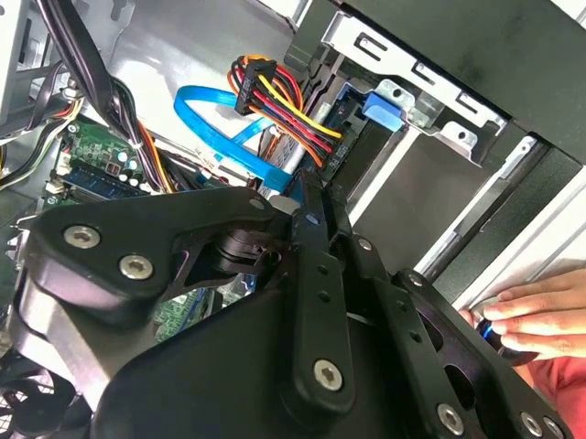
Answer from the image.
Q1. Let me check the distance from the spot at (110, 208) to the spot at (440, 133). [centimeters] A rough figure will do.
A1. 14 centimeters or so.

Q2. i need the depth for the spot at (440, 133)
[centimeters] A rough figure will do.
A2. Looks like 16 centimeters.

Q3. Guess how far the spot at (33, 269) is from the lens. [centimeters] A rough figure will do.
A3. Roughly 7 centimeters from the viewpoint.

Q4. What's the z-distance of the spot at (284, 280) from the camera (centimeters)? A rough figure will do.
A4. 10 centimeters from the camera.

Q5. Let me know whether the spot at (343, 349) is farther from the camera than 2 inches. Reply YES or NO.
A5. YES.

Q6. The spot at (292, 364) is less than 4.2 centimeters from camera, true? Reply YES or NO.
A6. NO.

